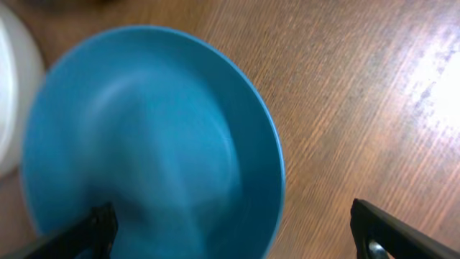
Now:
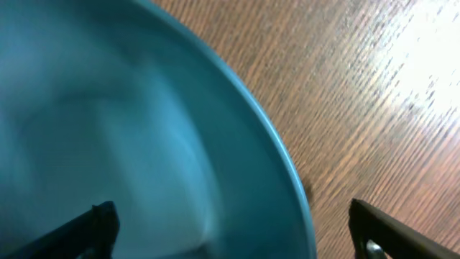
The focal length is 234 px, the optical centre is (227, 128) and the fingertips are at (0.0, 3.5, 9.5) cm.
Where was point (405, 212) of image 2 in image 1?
[357, 168]
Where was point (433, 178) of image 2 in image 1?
[372, 143]
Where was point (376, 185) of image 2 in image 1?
[336, 149]
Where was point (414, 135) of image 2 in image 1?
[355, 115]
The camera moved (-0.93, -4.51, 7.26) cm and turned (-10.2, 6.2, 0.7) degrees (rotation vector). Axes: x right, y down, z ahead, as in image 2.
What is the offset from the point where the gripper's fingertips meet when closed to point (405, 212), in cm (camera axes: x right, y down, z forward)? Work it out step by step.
Same point in image 1: (357, 168)
Lens distortion: small
Without the rotation = (357, 168) rotated by (10.2, -6.2, -0.7) degrees = (324, 124)
Parallax in y = 124 − 212 = -88 px
Pixels from centre = 124 − 128 = -4 px
Depth = (focal length × move down − pixels from centre × move ahead) ÷ parallax = (234 × (-4.51) − (-4) × 7.26) ÷ (-88) = (-1055.34 − (-29.04)) ÷ (-88) = -1026.3 ÷ (-88) = 11.7 cm
Right of the camera = (x − centre x) × depth ÷ focal length = (405 − 227) × 11.7 ÷ 234 = 8.9 cm
Down from the camera = (y − centre y) × depth ÷ focal length = (212 − 128) × 11.7 ÷ 234 = 4.2 cm
From the fingertips = (right, down, depth) − fingertips = (8.9, 4.2, 11.7) − (0.0, 3.5, 9.5) = (8.9, 0.7, 2.2) cm
Would the fingertips close on that exact spot? no
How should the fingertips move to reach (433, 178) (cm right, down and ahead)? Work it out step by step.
Same point in image 1: (372, 143)
Lens distortion: small
Without the rotation = (372, 143) rotated by (10.2, -6.2, -0.7) degrees = (340, 100)
Parallax in x = 340 − 433 = -93 px
Pixels from centre = 340 − 227 = 113 px
Depth = (focal length × move right − pixels from centre × move ahead) ÷ parallax = (234 × (-0.93) − 113 × 7.26) ÷ (-93) = (-217.62 − 820.38) ÷ (-93) = -1038 ÷ (-93) = 11.2 cm
Right of the camera = (x − centre x) × depth ÷ focal length = (433 − 227) × 11.2 ÷ 234 = 9.9 cm
Down from the camera = (y − centre y) × depth ÷ focal length = (178 − 128) × 11.2 ÷ 234 = 2.4 cm
From the fingertips = (right, down, depth) − fingertips = (9.9, 2.4, 11.2) − (0.0, 3.5, 9.5) = (9.9, -1.1, 1.7) cm
Would the fingertips close on that exact spot? no
